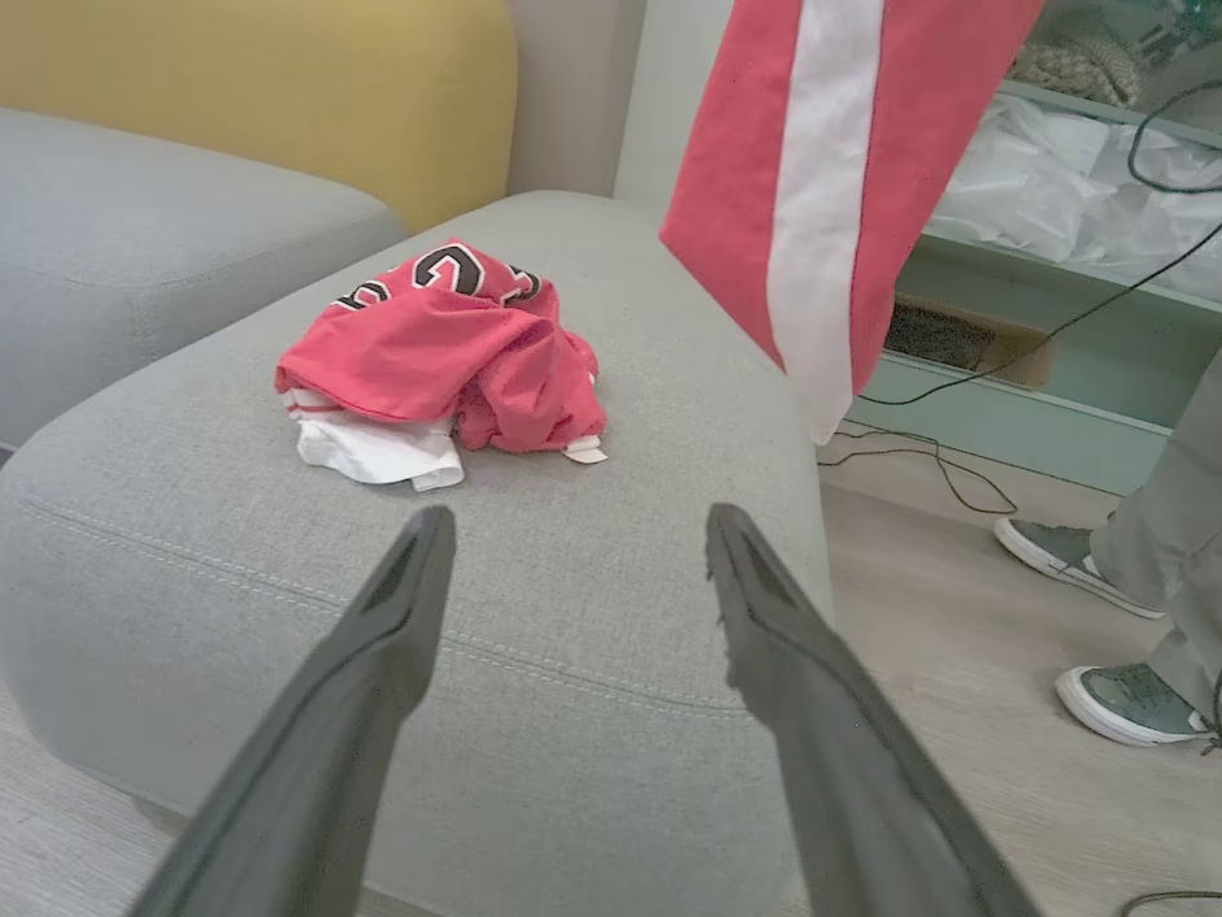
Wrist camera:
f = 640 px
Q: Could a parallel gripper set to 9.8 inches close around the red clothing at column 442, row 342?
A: Yes
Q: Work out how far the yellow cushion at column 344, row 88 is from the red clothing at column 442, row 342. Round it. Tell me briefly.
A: About 34 inches apart.
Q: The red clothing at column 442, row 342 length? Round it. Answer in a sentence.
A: It's 7 inches long.
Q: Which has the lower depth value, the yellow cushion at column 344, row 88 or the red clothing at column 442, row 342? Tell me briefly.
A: Looks like the red clothing.
